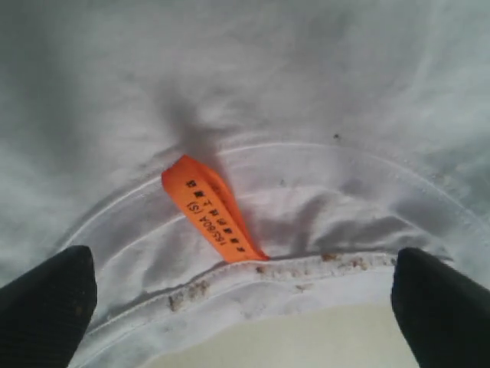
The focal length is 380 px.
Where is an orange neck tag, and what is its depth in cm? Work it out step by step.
Position in the image: (210, 208)
Opposite edges: (198, 229), (234, 200)
Apparent span = √((234 − 198)² + (229 − 200)²) = 46 px
Physical span ≈ 1.6 cm
Depth = focal length × physical span ÷ apparent span = 380 × 1.6 ÷ 46 = 13.2 cm
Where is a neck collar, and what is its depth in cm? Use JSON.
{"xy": [305, 269], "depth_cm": 14.2}
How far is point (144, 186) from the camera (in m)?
0.139
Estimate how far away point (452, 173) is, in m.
0.141
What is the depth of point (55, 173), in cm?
14.1
